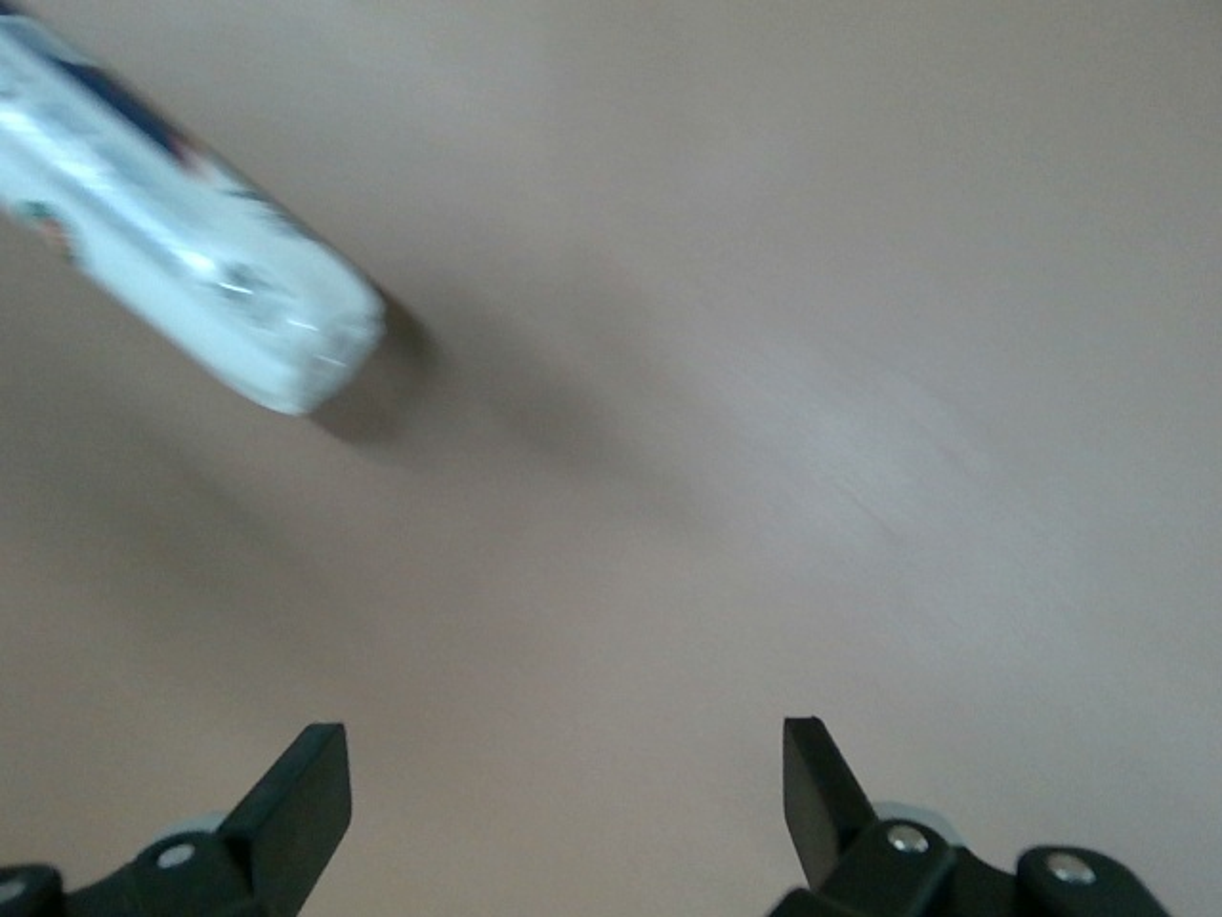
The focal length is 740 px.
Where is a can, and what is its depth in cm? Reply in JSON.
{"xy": [182, 249], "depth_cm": 30.8}
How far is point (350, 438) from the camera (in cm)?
37.9
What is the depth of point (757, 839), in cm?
39.2
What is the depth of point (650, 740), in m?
0.389
